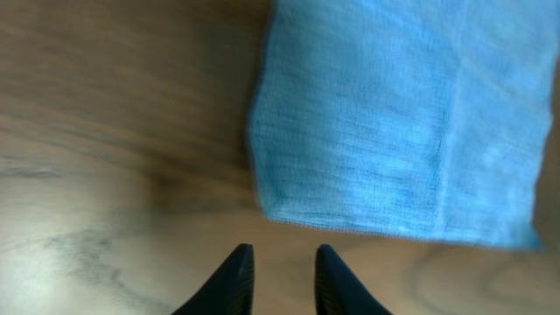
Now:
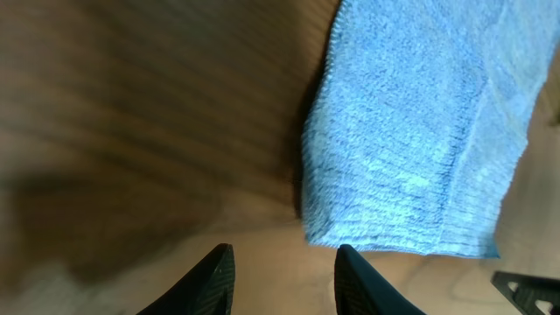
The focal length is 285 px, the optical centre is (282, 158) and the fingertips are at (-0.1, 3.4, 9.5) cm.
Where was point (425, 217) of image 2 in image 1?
[416, 199]
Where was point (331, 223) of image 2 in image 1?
[284, 198]
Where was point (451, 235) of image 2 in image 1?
[463, 220]
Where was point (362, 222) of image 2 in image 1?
[328, 201]
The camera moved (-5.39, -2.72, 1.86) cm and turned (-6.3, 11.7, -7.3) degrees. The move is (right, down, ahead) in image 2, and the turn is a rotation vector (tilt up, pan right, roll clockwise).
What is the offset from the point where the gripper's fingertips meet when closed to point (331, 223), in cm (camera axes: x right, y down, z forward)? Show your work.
Same point in image 1: (284, 198)
Lens distortion: small
With the camera's turn undone = (284, 198) rotated by (6.3, -11.7, 7.3) degrees = (222, 163)
Parallax in x = 222 − 331 = -109 px
Pixels from centre = 222 − 282 = -60 px
Depth = (focal length × move right − pixels from centre × move ahead) / parallax = (285 × (-5.39) − (-60) × 1.86) / (-109) = (-1536.15 − (-111.6)) / (-109) = -1424.55 / (-109) = 13.1 cm
Right of the camera = (x − centre x) × depth / focal length = (331 − 282) × 13.1 / 285 = 2.3 cm
Down from the camera = (y − centre y) × depth / focal length = (223 − 158) × 13.1 / 285 = 3.0 cm
Offset = (right, down, depth) − fingertips = (2.3, 3.0, 13.1) − (-0.1, 3.4, 9.5) = (2.4, -0.4, 3.6) cm
Would the fingertips close on that exact spot? no
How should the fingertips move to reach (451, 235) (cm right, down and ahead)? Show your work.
Same point in image 1: (463, 220)
Lens distortion: small
With the camera's turn undone = (463, 220) rotated by (6.3, -11.7, 7.3) degrees = (381, 200)
Parallax in x = 381 − 451 = -70 px
Pixels from centre = 381 − 282 = 99 px
Depth = (focal length × move right − pixels from centre × move ahead) / parallax = (285 × (-5.39) − 99 × 1.86) / (-70) = (-1536.15 − 184.14) / (-70) = -1720.29 / (-70) = 24.6 cm
Right of the camera ≈ 14.8 cm
Down from the camera ≈ 6.8 cm
Offset = (right, down, depth) − fingertips = (14.8, 6.8, 24.6) − (-0.1, 3.4, 9.5) = (14.9, 3.4, 15.1) cm
Would the fingertips close on that exact spot? no
